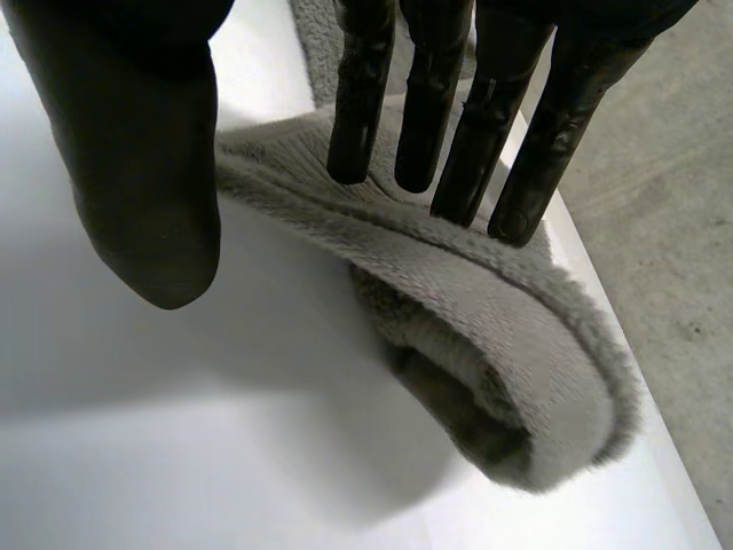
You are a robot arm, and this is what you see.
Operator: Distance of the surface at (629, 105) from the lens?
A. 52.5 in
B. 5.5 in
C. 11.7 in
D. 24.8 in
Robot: D
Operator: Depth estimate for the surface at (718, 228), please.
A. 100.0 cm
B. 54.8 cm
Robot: B
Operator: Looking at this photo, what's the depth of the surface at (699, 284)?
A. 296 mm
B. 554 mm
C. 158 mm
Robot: B
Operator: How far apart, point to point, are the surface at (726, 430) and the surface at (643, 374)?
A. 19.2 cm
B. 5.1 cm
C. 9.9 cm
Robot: C
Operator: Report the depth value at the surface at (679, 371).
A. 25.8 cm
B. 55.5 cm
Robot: B
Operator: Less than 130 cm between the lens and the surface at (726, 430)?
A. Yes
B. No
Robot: A
